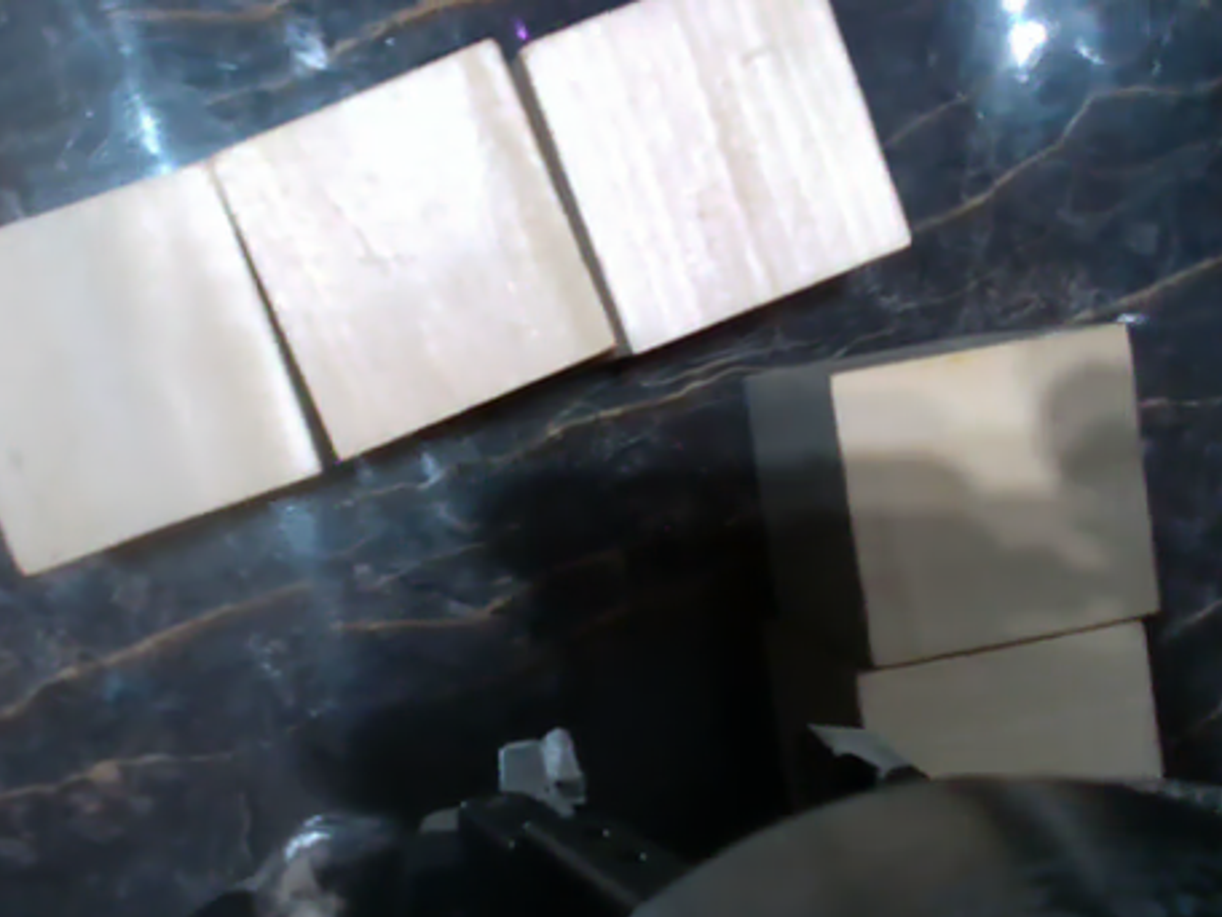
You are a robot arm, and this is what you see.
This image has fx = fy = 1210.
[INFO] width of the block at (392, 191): 5.6 cm
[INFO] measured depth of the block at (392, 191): 22.3 cm
